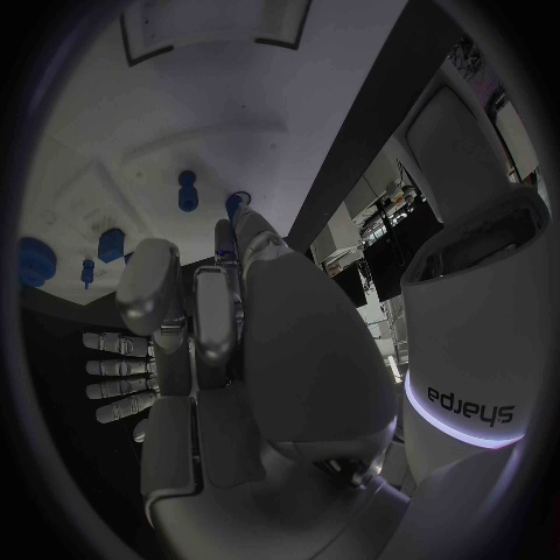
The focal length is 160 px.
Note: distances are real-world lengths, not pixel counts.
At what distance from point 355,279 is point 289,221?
1.572 meters

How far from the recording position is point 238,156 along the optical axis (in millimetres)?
96

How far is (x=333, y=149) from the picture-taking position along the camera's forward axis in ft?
0.416

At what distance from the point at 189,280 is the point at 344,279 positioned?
1672 millimetres

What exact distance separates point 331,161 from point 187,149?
0.440 ft

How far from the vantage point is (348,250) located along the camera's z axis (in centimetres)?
164.5

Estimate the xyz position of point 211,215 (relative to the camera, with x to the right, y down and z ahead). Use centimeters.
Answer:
(-6.3, -4.8, 13.9)

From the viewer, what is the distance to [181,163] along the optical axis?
3.19 inches

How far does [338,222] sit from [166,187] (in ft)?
5.258

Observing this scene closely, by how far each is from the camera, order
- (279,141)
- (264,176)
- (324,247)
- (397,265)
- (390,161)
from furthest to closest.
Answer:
1. (324,247)
2. (397,265)
3. (390,161)
4. (264,176)
5. (279,141)

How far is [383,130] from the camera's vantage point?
0.370ft

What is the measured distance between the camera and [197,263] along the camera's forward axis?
221mm

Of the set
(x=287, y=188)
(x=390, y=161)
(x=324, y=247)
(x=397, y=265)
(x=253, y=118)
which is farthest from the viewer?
(x=324, y=247)

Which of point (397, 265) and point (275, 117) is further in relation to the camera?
point (397, 265)

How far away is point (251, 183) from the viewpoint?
124mm

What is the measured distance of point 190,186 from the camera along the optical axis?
3.45 inches

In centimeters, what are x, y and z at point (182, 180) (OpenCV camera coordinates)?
(-6.4, -5.3, 8.8)

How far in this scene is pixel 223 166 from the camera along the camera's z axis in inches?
3.84

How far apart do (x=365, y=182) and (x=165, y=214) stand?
1.155 meters

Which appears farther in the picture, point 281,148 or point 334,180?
point 334,180

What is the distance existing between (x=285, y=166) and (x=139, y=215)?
0.428ft

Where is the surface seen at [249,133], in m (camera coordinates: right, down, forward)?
(-0.018, -0.074, 0.084)
